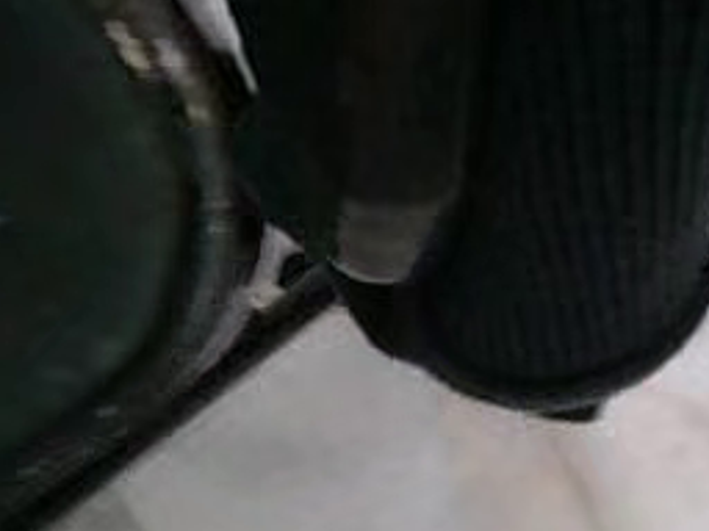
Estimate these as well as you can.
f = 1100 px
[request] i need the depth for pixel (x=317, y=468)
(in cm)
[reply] Pixel (x=317, y=468) sits about 67.2 centimetres away.
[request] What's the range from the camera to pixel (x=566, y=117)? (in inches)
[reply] Looks like 3.2 inches.
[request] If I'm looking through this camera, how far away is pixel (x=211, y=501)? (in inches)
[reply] It's roughly 26.9 inches from the lens.
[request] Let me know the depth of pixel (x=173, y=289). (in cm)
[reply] 25.7 centimetres from the camera.
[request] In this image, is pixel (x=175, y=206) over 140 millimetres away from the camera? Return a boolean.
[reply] True
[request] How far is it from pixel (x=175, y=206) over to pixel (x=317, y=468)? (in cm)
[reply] I'd say 44.3 centimetres.
